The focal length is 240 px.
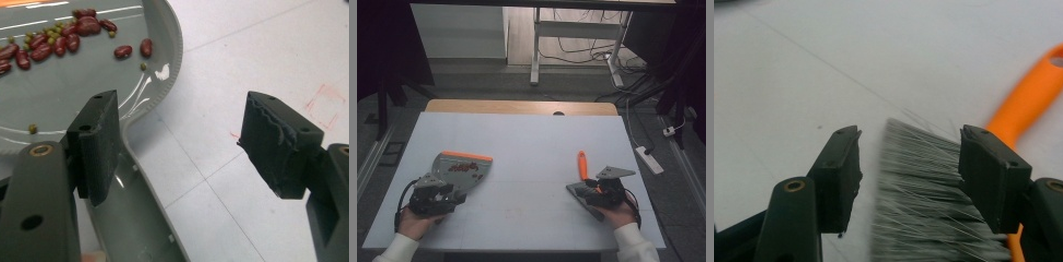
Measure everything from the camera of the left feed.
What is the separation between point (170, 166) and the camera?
15.0 cm

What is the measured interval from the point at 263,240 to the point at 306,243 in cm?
2.9

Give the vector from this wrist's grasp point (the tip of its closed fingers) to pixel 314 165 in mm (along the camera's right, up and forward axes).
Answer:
(40, -15, -37)

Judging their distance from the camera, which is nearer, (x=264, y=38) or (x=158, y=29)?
(x=158, y=29)

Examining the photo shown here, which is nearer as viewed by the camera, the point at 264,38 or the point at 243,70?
the point at 243,70

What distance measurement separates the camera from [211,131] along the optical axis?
0.550 feet

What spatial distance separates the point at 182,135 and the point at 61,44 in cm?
11.1

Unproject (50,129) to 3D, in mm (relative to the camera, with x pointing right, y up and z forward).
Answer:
(-76, 1, 142)

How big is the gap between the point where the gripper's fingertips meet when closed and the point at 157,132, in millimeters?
54

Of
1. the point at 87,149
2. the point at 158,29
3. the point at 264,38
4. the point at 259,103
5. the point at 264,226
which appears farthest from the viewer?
the point at 264,38

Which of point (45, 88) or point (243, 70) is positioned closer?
point (45, 88)

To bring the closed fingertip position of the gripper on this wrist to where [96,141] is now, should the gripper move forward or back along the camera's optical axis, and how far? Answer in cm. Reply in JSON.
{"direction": "back", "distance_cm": 3.8}

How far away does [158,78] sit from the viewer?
177 millimetres

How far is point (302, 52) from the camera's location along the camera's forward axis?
9.06 inches

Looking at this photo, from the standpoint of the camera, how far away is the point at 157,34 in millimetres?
196

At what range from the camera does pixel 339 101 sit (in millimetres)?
211

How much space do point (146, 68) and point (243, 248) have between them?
5.46 inches

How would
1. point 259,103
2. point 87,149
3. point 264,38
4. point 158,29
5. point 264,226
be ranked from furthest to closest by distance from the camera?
point 264,38
point 158,29
point 264,226
point 259,103
point 87,149

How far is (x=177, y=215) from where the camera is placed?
137mm

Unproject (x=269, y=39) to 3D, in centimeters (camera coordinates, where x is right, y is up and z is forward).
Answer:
(9.1, 8.7, 22.8)

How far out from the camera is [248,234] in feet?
0.465

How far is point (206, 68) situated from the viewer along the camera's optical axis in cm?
19.4

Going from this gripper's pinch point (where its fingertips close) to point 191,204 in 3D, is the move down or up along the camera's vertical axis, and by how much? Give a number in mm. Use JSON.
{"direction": "down", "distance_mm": 48}

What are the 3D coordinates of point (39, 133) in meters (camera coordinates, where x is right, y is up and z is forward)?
(-0.081, -0.002, 0.139)

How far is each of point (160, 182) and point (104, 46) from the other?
114 millimetres

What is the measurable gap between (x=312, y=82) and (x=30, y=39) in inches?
9.18

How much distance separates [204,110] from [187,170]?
4.9 cm
